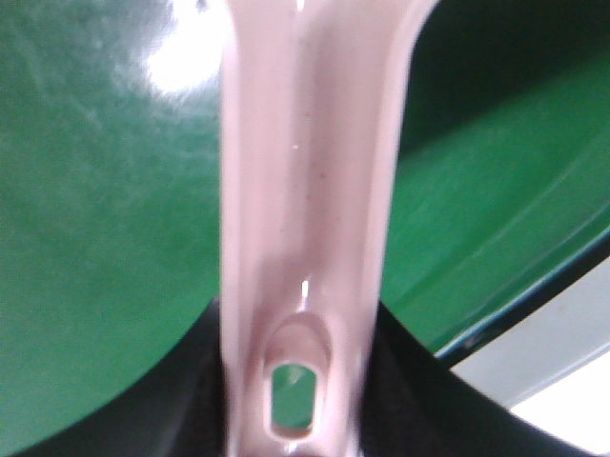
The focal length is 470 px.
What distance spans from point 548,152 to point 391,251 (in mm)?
68

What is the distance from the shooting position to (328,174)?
10.2 centimetres

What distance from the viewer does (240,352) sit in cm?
9.1

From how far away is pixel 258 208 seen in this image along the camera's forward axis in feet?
0.34

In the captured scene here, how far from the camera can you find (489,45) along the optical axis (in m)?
0.14

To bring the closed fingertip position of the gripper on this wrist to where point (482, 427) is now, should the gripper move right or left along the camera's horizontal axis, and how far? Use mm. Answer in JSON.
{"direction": "right", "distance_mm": 25}

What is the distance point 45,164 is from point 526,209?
18.3 centimetres

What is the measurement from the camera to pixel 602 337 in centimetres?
17.0

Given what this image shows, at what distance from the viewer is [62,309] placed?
23.8 cm

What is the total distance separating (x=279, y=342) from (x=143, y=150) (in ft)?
0.36

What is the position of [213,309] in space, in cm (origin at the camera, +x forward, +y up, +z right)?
(10.3, -2.2, -1.7)

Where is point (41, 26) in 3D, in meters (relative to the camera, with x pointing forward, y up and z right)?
(0.149, 0.057, -0.079)

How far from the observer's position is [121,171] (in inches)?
7.07

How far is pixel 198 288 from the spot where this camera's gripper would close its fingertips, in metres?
0.11

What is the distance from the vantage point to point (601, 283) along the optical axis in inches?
6.93

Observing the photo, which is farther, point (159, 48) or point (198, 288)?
point (198, 288)

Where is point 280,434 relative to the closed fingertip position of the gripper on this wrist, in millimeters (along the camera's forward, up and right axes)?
(-19, -18, -3)

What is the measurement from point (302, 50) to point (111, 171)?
0.362 feet

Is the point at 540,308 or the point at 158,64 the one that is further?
the point at 540,308

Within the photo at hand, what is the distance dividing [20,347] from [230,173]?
22.6 centimetres

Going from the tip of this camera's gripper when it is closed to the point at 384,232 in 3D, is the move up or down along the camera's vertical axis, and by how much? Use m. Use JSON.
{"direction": "up", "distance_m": 0.024}

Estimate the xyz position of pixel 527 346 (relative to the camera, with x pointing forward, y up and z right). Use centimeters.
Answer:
(19.4, -5.7, 9.6)

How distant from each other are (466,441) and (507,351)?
0.508 ft

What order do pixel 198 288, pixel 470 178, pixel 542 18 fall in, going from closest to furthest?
pixel 542 18
pixel 470 178
pixel 198 288

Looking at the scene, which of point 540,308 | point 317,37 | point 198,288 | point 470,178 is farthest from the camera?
point 198,288

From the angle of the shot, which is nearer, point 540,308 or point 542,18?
point 542,18

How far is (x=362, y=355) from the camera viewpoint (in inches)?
3.52
